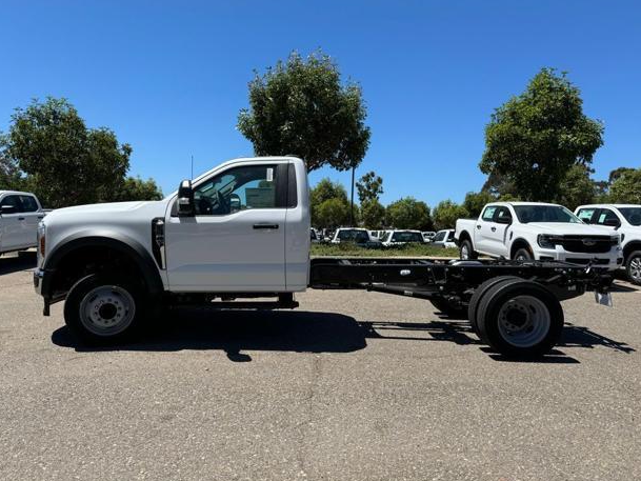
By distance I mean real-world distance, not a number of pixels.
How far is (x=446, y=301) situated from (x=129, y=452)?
4315mm

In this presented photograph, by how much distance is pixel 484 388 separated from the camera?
451 cm

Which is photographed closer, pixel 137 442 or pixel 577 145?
pixel 137 442

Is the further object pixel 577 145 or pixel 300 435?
pixel 577 145

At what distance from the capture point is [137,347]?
5.64 metres

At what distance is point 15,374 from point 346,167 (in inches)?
606

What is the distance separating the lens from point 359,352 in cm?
557

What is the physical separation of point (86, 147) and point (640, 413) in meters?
22.3

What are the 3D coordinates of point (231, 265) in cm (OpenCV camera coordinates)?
(-104, 29, 568)

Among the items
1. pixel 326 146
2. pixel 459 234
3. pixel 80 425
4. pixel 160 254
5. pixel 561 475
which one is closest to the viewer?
pixel 561 475

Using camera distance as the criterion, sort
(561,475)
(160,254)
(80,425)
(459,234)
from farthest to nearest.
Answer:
(459,234), (160,254), (80,425), (561,475)

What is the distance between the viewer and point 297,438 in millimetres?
3495

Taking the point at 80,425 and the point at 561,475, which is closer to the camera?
the point at 561,475

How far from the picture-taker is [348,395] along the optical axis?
428cm

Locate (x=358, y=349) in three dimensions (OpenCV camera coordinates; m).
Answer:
(0.44, 1.26, 5.65)

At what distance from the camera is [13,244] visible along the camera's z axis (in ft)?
41.0

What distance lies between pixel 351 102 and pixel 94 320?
1346 centimetres

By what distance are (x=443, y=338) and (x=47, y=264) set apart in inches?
192

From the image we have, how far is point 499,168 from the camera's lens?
16.7m

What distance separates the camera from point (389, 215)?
66.3m

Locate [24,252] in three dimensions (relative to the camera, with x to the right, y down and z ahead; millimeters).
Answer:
(-9558, 373, 15679)

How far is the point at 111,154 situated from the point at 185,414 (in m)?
23.0

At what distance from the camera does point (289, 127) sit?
1647 centimetres
